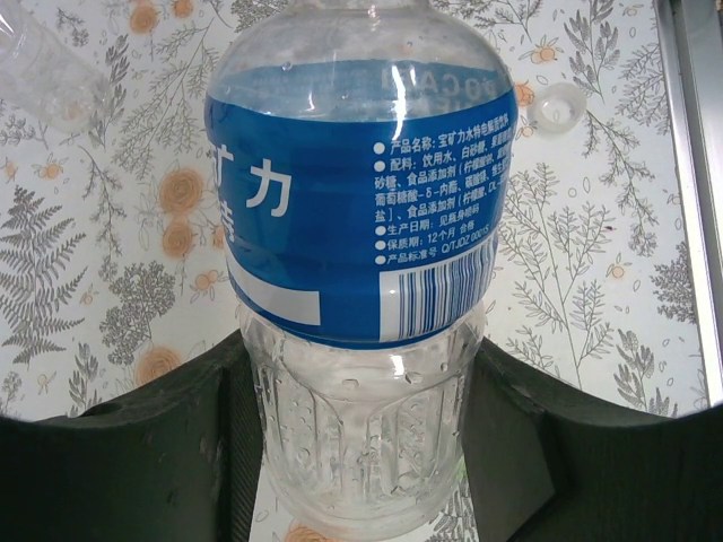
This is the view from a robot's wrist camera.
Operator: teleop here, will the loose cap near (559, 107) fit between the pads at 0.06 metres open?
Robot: yes
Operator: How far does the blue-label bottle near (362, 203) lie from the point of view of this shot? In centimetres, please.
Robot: 7.2 centimetres
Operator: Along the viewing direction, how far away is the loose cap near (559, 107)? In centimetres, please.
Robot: 32.2 centimetres
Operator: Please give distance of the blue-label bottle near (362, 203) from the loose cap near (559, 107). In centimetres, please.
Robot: 31.1 centimetres
